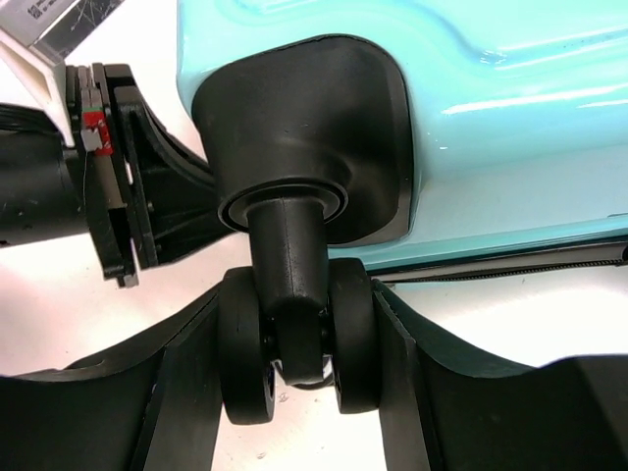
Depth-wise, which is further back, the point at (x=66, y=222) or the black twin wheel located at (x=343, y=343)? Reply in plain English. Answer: Of the point at (x=66, y=222) and the black twin wheel located at (x=343, y=343), the one with the larger depth is the point at (x=66, y=222).
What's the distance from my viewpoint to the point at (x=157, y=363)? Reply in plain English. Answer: The range from the camera to the point at (x=157, y=363) is 7.7 centimetres.
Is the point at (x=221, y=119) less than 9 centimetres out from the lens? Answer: no
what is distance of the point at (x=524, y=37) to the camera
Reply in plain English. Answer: Measured from the camera, the point at (x=524, y=37) is 11.0 centimetres away.
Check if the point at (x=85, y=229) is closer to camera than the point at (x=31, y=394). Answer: no
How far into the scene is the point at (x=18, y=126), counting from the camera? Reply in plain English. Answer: In this image, the depth of the point at (x=18, y=126) is roughly 17.1 centimetres.
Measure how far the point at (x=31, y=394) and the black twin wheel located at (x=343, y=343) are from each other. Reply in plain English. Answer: A string stretched from the point at (x=31, y=394) to the black twin wheel located at (x=343, y=343) would measure 8.1 centimetres.
